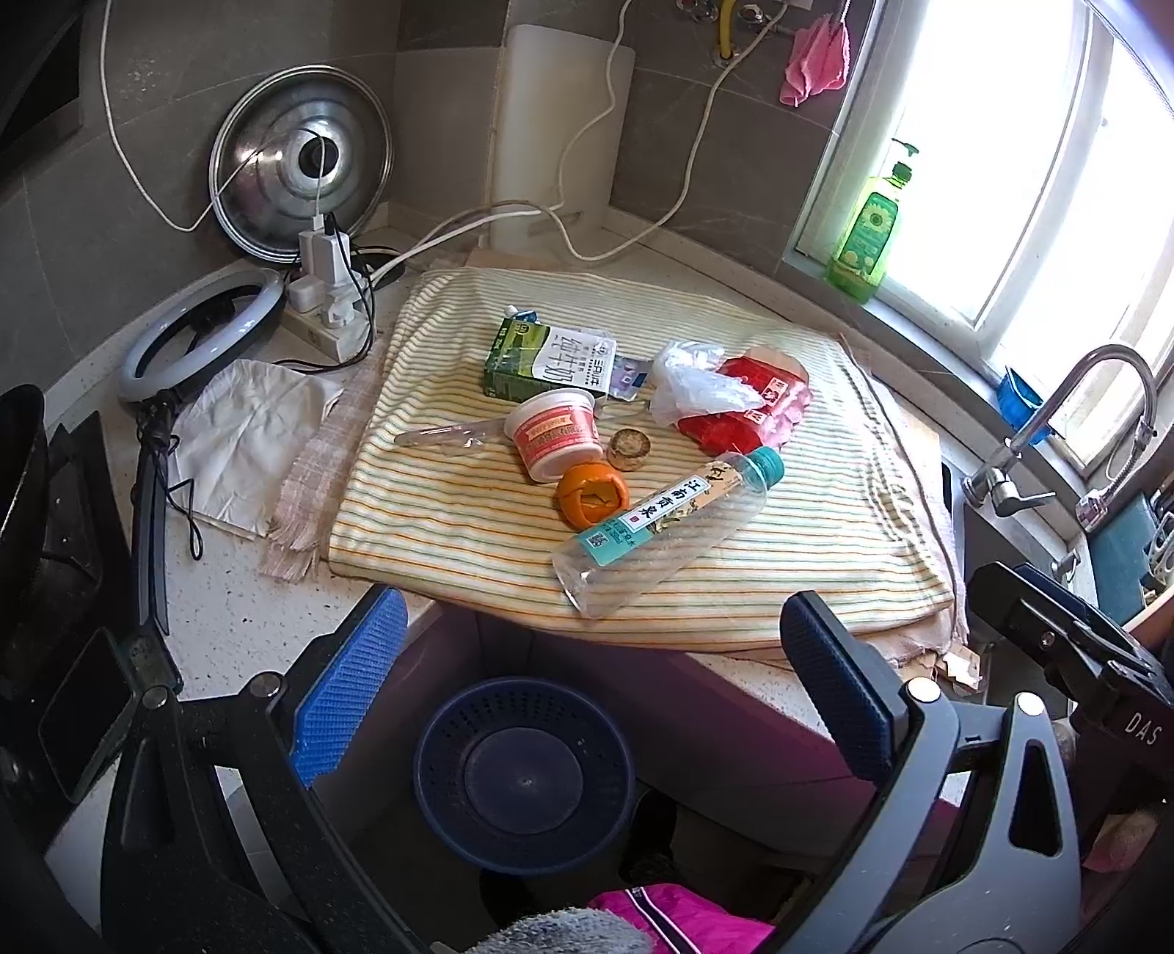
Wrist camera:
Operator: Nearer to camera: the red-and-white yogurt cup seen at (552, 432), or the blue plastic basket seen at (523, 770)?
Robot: The closer one is the red-and-white yogurt cup.
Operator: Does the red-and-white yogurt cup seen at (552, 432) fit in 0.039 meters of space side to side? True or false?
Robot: false
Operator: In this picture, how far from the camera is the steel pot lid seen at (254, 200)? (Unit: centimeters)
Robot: Roughly 39.4 centimeters.
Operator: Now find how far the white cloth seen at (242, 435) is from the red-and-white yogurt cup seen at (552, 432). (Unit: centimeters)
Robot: approx 29.6 centimeters
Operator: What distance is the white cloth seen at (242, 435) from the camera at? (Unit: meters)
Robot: That's 0.329 meters.
